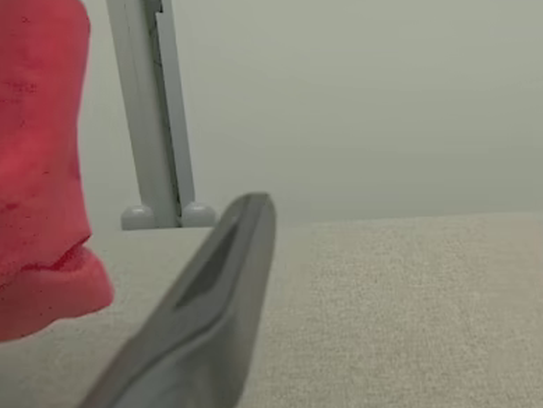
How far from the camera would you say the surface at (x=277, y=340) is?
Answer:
~365 millimeters.
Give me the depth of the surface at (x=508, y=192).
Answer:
~824 millimeters.
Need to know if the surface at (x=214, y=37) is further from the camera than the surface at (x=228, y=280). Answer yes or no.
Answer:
Yes.
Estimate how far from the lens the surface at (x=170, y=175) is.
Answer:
~870 millimeters.
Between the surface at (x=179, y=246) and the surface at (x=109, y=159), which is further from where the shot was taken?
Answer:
The surface at (x=109, y=159).
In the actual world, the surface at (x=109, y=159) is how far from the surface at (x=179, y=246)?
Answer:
~400 millimeters.
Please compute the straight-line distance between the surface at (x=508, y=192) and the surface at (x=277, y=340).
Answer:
~549 millimeters.
